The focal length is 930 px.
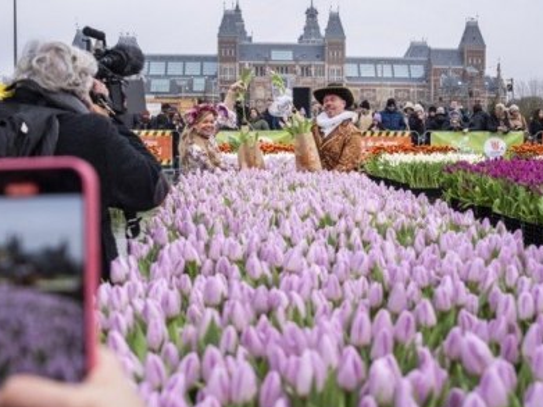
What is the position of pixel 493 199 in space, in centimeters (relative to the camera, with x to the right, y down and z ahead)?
(191, -4, 794)

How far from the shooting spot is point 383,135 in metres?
21.3

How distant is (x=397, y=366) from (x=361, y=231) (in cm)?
213

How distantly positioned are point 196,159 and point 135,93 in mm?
864

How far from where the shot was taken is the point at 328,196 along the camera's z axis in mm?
5244

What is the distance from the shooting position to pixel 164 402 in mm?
1486

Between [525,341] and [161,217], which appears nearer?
[525,341]

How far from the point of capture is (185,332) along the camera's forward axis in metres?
2.04

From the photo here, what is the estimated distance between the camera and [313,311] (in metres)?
2.30

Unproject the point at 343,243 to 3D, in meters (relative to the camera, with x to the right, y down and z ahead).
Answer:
(0.27, 0.15, 3.44)

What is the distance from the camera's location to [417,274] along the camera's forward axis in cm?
254

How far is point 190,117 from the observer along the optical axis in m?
9.38

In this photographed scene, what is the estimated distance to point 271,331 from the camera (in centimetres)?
188

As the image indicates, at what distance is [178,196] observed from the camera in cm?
580

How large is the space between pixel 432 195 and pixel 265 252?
7.04 meters

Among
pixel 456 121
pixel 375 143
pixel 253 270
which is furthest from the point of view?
pixel 456 121

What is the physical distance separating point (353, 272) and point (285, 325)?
891 millimetres

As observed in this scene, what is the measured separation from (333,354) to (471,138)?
19.5m

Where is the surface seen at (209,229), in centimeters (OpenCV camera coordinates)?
(-28, 12, 415)

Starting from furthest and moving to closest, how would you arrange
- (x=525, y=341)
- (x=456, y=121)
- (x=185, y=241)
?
(x=456, y=121) > (x=185, y=241) > (x=525, y=341)

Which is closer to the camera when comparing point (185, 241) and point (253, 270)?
point (253, 270)

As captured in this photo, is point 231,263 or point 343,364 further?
point 231,263

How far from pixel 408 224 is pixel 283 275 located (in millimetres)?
1504
